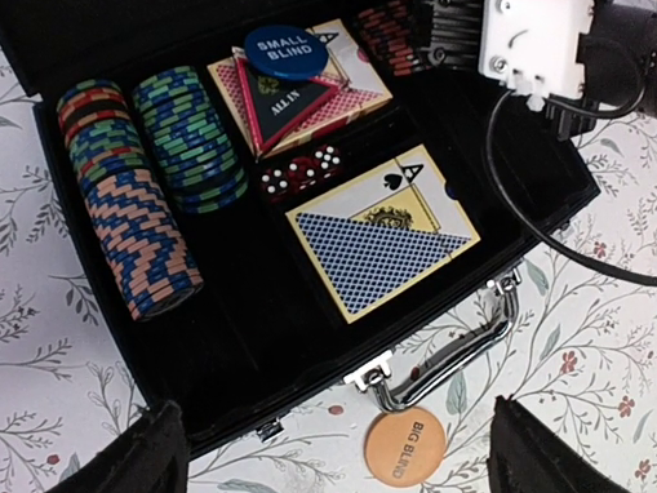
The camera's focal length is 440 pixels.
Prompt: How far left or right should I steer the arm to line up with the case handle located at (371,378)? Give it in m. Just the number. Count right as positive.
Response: 0.016

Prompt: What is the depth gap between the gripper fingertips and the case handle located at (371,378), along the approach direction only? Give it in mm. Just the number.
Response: 87

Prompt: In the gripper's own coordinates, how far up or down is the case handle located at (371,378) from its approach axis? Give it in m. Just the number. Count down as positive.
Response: 0.080

